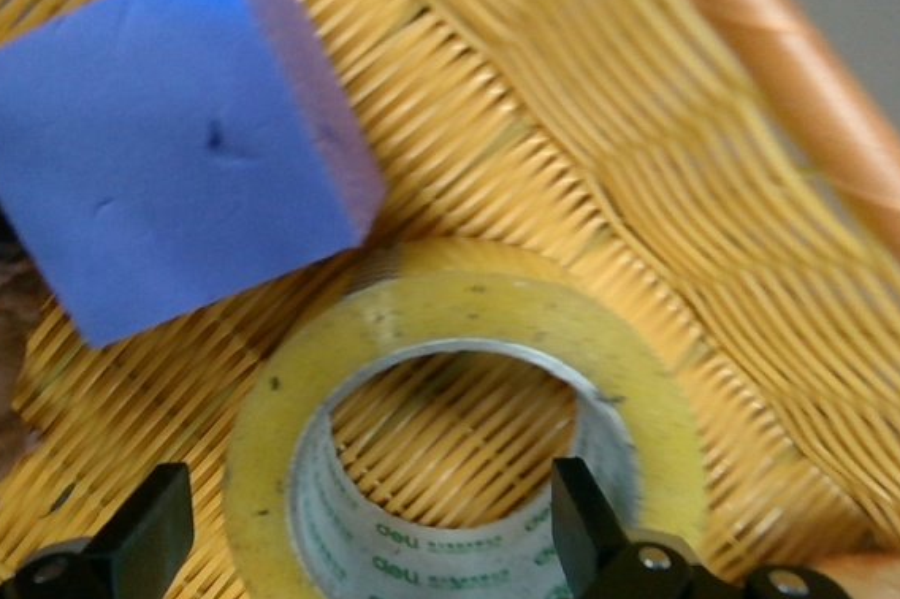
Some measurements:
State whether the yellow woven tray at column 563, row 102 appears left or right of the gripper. right
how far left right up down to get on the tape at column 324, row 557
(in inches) left 0.5 in and down 0.7 in
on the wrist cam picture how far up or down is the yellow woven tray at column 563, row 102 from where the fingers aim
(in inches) up 3.8 in
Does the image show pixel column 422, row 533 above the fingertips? no
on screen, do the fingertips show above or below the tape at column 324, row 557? above
